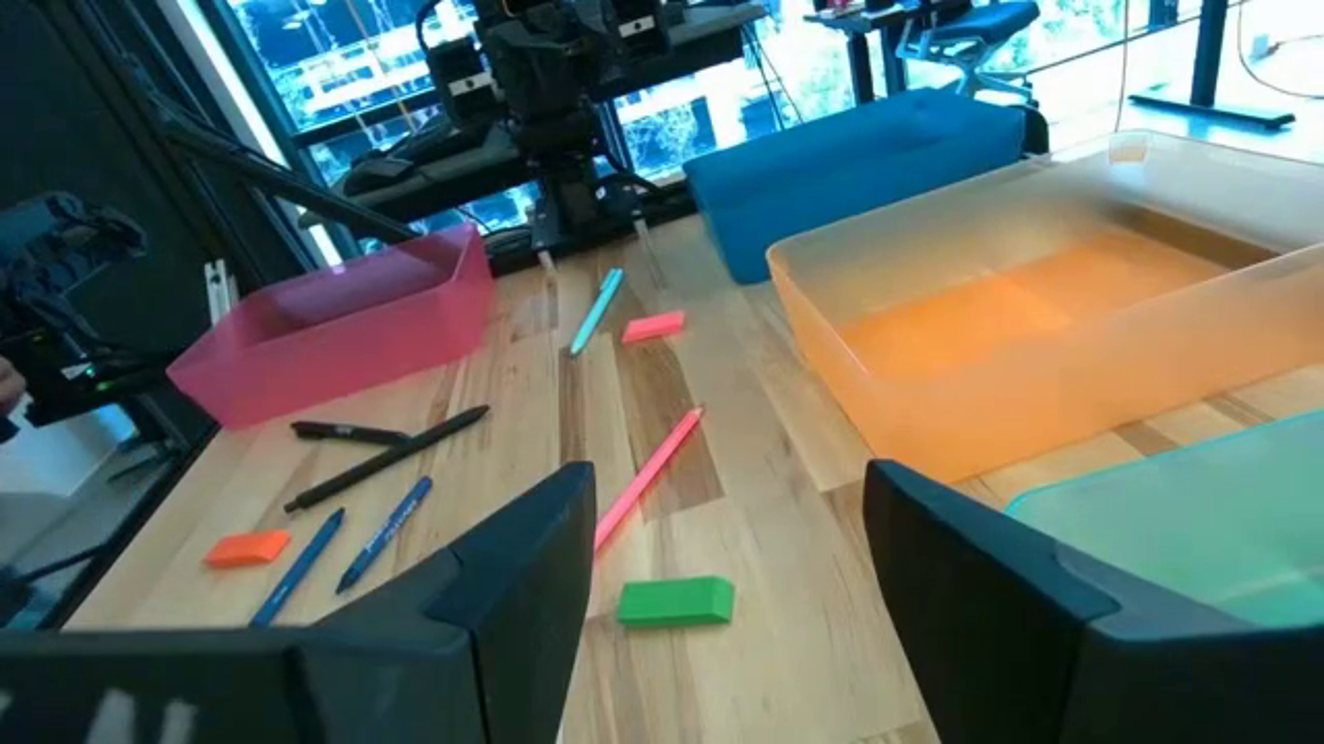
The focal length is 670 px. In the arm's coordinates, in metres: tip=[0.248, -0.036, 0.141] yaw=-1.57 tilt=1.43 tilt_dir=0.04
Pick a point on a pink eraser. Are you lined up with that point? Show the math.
Pink eraser: pixel (654, 327)
Going straight down, the gripper lands: below the image
Gap right in the image ≈ -0.067 m
Gap up in the image ≈ 0.385 m
Image right, in the arm's axes = (cos(yaw), sin(yaw)) = (cos(-1.57), sin(-1.57)) = (0.001, -1.000)
Image up, in the arm's axes = (-sin(yaw), cos(yaw)) = (1.000, 0.001)
Move = gap right × image right + gap up × image up = -0.067 × (0.001, -1.000) + 0.385 × (1.000, 0.001) = (0.385, 0.067) m
Target = tip + move = (0.248, -0.036) + (0.385, 0.067) = (0.633, 0.031) m
Distance to move = √(0.385² + 0.067²) = 0.391 m
Lined up (within 0.02 m)? 0.391 ≥ 0.02, so no
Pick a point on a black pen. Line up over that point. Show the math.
Black pen: pixel (462, 420)
Going straight down, the gripper lands: below the image
Gap right in the image ≈ -0.207 m
Gap up in the image ≈ 0.311 m
Image right, in the arm's axes = (cos(yaw), sin(yaw)) = (cos(-1.57), sin(-1.57)) = (0.001, -1.000)
Image up, in the arm's axes = (-sin(yaw), cos(yaw)) = (1.000, 0.001)
Move = gap right × image right + gap up × image up = -0.207 × (0.001, -1.000) + 0.311 × (1.000, 0.001) = (0.311, 0.207) m
Target = tip + move = (0.248, -0.036) + (0.311, 0.207) = (0.559, 0.171) m
Distance to move = √(0.311² + 0.207²) = 0.374 m
Lined up before moving (within 0.02 m)? 0.374 ≥ 0.02, so no
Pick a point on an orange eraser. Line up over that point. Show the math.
Orange eraser: pixel (251, 548)
Going straight down, the gripper lands: below the image
Gap right in the image ≈ -0.319 m
Gap up in the image ≈ 0.216 m
Image right, in the arm's axes = (cos(yaw), sin(yaw)) = (cos(-1.57), sin(-1.57)) = (0.001, -1.000)
Image up, in the arm's axes = (-sin(yaw), cos(yaw)) = (1.000, 0.001)
Move = gap right × image right + gap up × image up = -0.319 × (0.001, -1.000) + 0.216 × (1.000, 0.001) = (0.216, 0.319) m
Target = tip + move = (0.248, -0.036) + (0.216, 0.319) = (0.464, 0.283) m
Distance to move = √(0.216² + 0.319²) = 0.385 m
Lined up before moving (within 0.02 m)? 0.385 ≥ 0.02, so no
